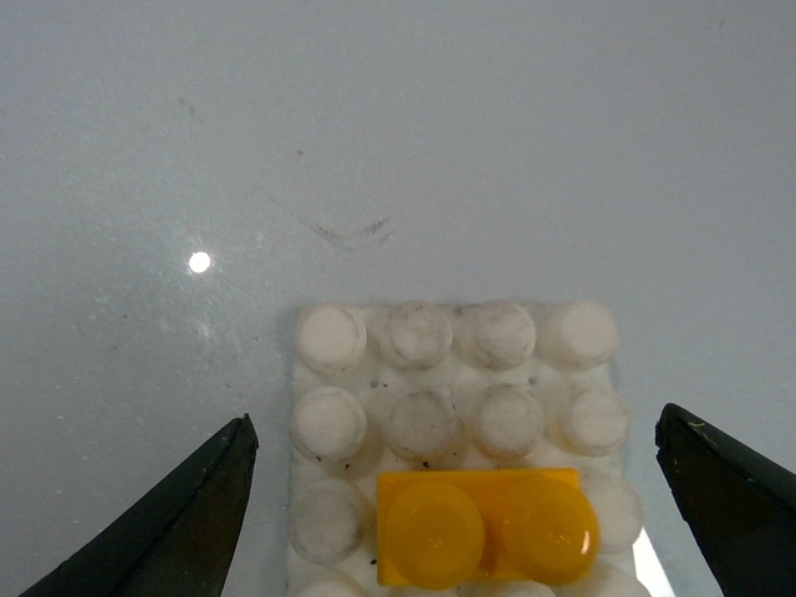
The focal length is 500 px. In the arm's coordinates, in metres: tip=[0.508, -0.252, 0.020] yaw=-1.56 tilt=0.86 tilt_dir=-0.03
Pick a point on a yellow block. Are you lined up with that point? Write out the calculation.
Yellow block: at (452, 527)
Going straight down, the gripper lands at: (413, 433)
Error right in the image ≈ 0.005 m
Error up in the image ≈ -0.024 m
Image right, in the arm's axes = (cos(yaw), sin(yaw)) = (cos(-1.56), sin(-1.56)) = (0.011, -1.000)
Image up, in the arm's axes = (-sin(yaw), cos(yaw)) = (1.000, 0.011)
Move = error right × image right + error up × image up = 0.005 × (0.011, -1.000) + (-0.024) × (1.000, 0.011) = (-0.024, -0.005) m
Target = tip + move = (0.508, -0.252) + (-0.024, -0.005) = (0.484, -0.257) m
Length of the move = √((-0.024)² + (-0.005)²) = 0.025 m
Lined up (within 0.02 m)? 0.025 ≥ 0.02, so no
